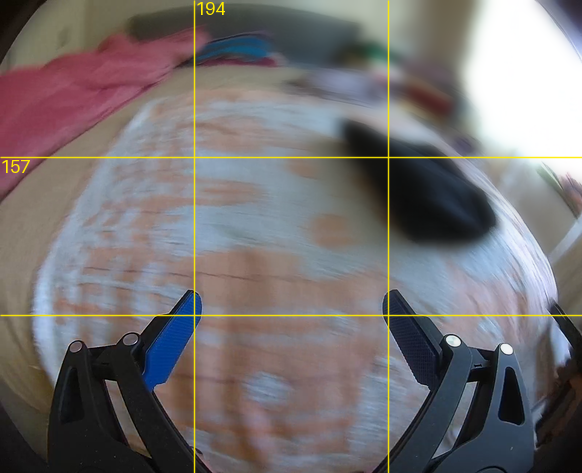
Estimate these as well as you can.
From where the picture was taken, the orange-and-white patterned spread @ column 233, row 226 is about twenty centimetres away.
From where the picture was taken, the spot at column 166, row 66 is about seventy-eight centimetres away.
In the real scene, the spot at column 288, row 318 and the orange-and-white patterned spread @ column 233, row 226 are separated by ten centimetres, point to point.
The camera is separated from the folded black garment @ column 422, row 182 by twenty-one centimetres.
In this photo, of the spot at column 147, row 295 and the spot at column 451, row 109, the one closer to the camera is the spot at column 147, row 295.
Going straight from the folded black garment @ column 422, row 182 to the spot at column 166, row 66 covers one hundred twenty-five centimetres.
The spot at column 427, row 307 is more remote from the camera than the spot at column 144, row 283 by three centimetres.
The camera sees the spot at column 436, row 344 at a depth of six centimetres.
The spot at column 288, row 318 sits fifteen centimetres from the camera.
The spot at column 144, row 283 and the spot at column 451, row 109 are two hundred twenty centimetres apart.
